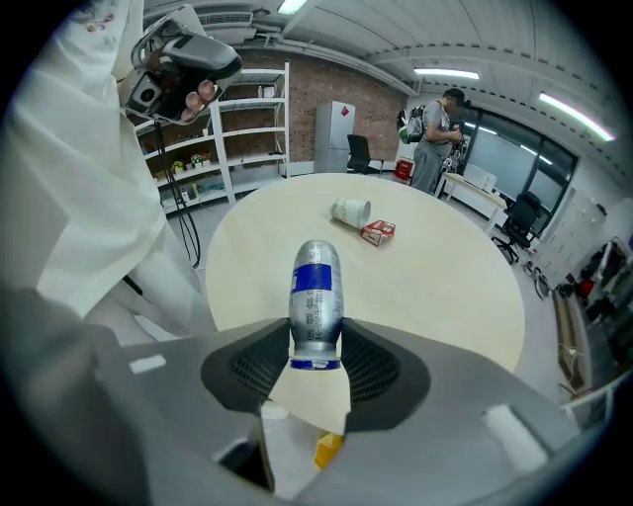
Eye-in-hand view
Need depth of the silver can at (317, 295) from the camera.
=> Approximately 11.2 centimetres.
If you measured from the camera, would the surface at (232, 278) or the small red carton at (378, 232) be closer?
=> The surface at (232, 278).
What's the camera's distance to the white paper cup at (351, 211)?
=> Approximately 35.0 centimetres.
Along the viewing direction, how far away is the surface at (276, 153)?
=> Approximately 211.5 centimetres.
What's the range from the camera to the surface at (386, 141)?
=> Approximately 356.2 centimetres.
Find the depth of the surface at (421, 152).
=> Approximately 122.2 centimetres.
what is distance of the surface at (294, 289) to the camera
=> Approximately 12.0 centimetres.
